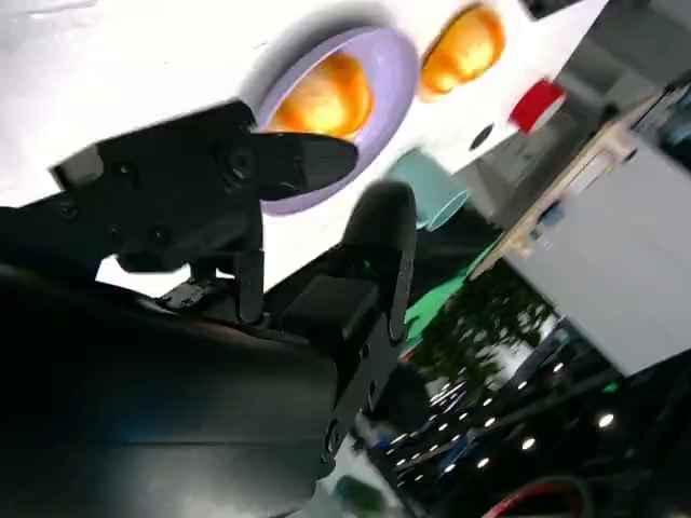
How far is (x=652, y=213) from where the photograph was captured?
204.8cm

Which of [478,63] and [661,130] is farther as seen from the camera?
[661,130]

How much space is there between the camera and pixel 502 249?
2.299m

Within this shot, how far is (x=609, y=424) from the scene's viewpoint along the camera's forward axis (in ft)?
14.884

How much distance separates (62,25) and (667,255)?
2596 mm

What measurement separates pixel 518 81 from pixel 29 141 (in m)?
0.680

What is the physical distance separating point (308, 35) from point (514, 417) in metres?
5.647

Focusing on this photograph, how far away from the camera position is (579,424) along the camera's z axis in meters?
4.830

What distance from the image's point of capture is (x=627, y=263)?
2.266m

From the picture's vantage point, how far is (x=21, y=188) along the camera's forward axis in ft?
0.780

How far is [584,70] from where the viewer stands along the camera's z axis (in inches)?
82.86

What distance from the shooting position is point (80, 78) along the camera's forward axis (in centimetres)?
21.4

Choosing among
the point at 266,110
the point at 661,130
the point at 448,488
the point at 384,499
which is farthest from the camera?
the point at 448,488

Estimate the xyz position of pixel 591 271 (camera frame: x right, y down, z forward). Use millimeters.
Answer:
(1423, 48, 2438)

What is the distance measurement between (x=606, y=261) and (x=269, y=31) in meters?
2.562

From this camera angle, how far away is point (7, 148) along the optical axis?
0.710 feet

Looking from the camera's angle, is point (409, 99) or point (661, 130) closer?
point (409, 99)

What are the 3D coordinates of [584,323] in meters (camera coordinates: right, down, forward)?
(1.521, 0.384, 2.677)

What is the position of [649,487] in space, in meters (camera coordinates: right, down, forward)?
(2.786, 2.063, 3.845)

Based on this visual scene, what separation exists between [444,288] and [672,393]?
4.308m

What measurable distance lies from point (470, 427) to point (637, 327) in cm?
337.0

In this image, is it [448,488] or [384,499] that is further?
[448,488]

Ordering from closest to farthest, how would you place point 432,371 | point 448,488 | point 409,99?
point 409,99, point 432,371, point 448,488
